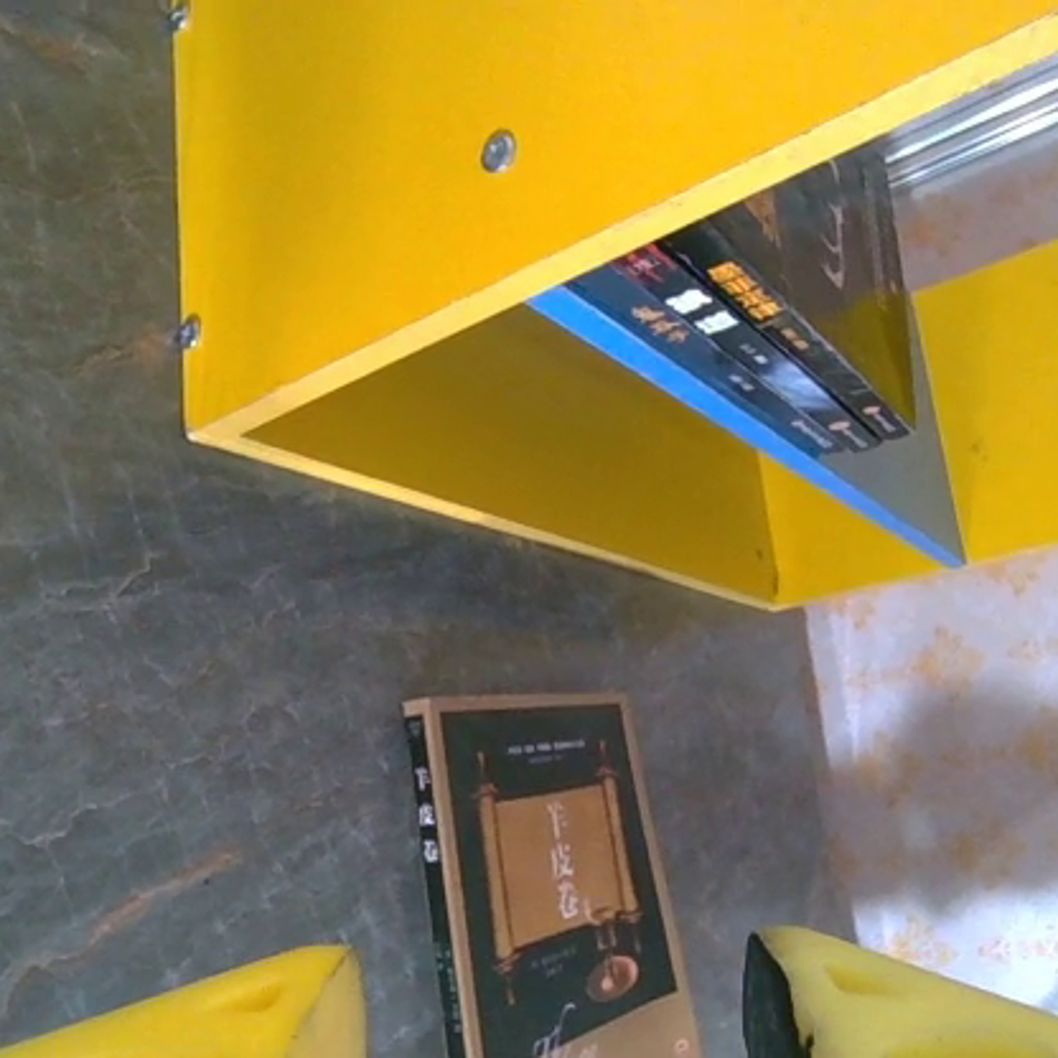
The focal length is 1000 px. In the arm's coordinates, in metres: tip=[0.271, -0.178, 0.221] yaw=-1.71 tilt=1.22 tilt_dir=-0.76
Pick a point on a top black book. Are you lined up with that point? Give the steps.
Top black book: at (804, 253)
Spot straight below the gripper: left of the picture
Error right in the picture ≈ 0.167 m
Error up in the picture ≈ 0.227 m
Picture right, in the arm's axes = (cos(yaw), sin(yaw)) = (cos(-1.71), sin(-1.71)) = (-0.139, -0.990)
Picture up, in the arm's axes = (-sin(yaw), cos(yaw)) = (0.990, -0.139)
Move = error right × picture right + error up × picture up = 0.167 × (-0.139, -0.990) + 0.227 × (0.990, -0.139) = (0.202, -0.197) m
Target = tip + move = (0.271, -0.178) + (0.202, -0.197) = (0.473, -0.375) m
Length of the move = √(0.202² + (-0.197)²) = 0.282 m
Lined up (within 0.02 m)? 0.282 ≥ 0.02, so no
